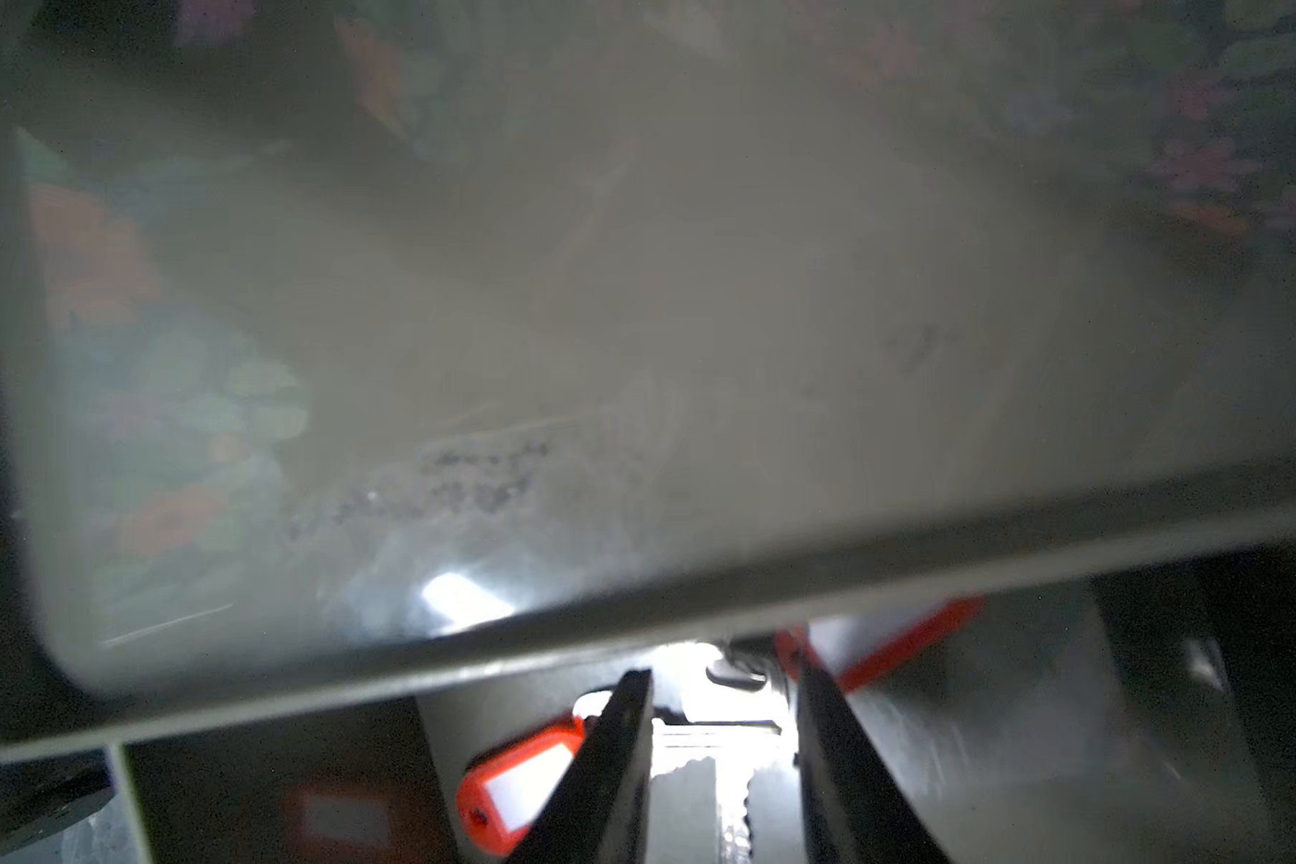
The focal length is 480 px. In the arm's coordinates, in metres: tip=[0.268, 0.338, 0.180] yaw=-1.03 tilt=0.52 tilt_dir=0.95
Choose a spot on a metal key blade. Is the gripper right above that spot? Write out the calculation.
Metal key blade: pixel (736, 805)
Going straight down, the gripper lands at: (730, 656)
Error right in the picture ≈ 0.002 m
Error up in the picture ≈ -0.034 m
Picture right, in the arm's axes = (cos(yaw), sin(yaw)) = (cos(-1.03), sin(-1.03)) = (0.515, -0.857)
Picture up, in the arm's axes = (-sin(yaw), cos(yaw)) = (0.857, 0.515)
Move = error right × picture right + error up × picture up = 0.002 × (0.515, -0.857) + (-0.034) × (0.857, 0.515) = (-0.028, -0.019) m
Goal = tip + move = (0.268, 0.338) + (-0.028, -0.019) = (0.240, 0.319) m
Distance to move = √((-0.028)² + (-0.019)²) = 0.034 m
Lined up (within 0.02 m)? 0.034 ≥ 0.02, so no
